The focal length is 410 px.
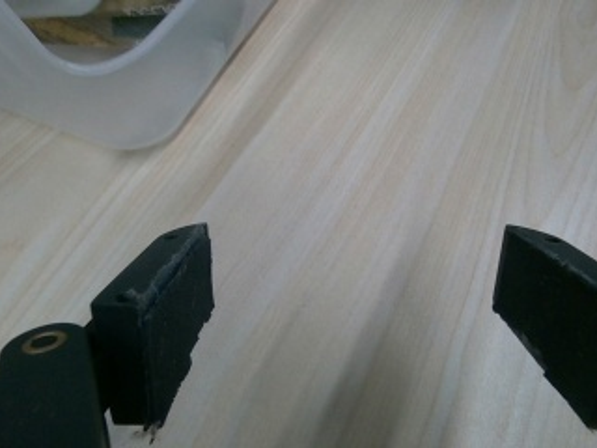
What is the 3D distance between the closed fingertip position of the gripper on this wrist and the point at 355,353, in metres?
0.043

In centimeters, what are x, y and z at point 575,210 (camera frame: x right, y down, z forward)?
(11.2, -0.6, 15.8)

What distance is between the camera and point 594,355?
0.068 m

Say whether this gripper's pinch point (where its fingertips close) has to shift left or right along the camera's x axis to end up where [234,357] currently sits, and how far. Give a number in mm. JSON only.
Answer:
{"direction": "left", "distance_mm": 37}

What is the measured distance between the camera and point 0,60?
132mm

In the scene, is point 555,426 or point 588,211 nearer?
point 555,426

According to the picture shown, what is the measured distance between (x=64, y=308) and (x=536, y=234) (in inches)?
5.92

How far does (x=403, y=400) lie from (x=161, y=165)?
0.130m

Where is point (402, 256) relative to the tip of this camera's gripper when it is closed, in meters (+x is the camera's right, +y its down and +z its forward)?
(0.024, 0.005, 0.038)

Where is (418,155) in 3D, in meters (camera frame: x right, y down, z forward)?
(0.052, -0.029, 0.171)

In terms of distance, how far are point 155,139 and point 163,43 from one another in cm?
4.3

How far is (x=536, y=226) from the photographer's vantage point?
0.155m

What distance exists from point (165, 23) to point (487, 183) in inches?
5.38

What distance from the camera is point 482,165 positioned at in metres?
0.168

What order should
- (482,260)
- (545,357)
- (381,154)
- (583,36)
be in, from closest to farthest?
1. (545,357)
2. (482,260)
3. (381,154)
4. (583,36)

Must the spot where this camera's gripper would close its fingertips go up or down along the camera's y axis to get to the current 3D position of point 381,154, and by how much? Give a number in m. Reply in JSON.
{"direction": "up", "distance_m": 0.038}

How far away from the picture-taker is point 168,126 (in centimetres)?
16.9

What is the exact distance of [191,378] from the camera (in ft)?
0.442

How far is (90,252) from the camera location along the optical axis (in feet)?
0.509

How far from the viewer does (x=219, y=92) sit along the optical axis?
0.190m

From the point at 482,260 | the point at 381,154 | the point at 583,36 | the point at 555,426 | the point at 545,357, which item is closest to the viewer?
the point at 545,357

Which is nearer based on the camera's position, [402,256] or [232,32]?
[402,256]

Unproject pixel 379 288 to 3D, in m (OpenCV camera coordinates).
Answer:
(0.030, 0.023, 0.146)

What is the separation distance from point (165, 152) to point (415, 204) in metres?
0.107

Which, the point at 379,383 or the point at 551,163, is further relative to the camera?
the point at 551,163

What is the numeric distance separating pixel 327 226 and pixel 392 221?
2.6cm

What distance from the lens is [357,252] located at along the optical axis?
15.2 cm
